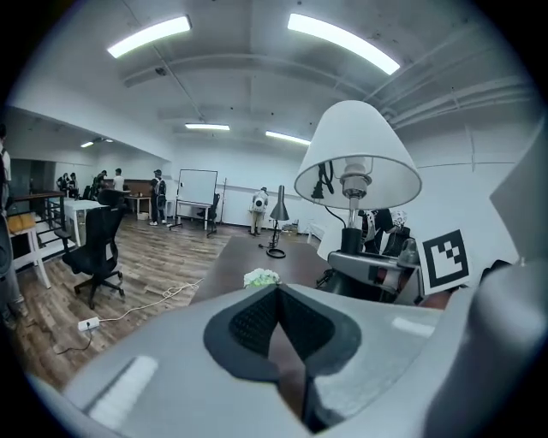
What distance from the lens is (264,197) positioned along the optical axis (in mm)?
3697

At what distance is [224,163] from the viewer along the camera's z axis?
387.6 cm

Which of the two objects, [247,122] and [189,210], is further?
[189,210]

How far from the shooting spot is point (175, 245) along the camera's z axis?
7.068 ft

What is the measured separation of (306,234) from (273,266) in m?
4.18

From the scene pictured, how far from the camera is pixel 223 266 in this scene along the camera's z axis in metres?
0.65

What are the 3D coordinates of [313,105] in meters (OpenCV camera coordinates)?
(0.827, -2.490, 2.182)

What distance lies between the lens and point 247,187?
13.563ft

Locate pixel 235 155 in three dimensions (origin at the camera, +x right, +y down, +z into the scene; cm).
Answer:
(-129.5, -214.6, 386.9)

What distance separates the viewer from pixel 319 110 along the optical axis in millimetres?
2301

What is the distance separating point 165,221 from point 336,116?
4566 millimetres

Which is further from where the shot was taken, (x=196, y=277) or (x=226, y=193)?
(x=226, y=193)

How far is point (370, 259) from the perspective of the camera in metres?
0.15

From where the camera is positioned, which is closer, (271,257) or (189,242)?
(271,257)

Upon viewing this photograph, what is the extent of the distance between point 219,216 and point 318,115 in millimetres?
4107

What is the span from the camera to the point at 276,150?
399.9cm

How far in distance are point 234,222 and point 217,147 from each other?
2624 millimetres

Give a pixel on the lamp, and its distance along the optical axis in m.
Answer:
(359, 162), 0.197 m
